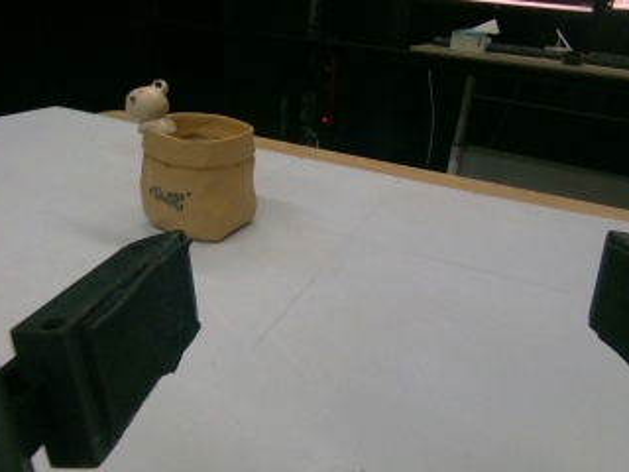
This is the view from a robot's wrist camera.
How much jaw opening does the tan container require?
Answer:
Just about 7.7 cm.
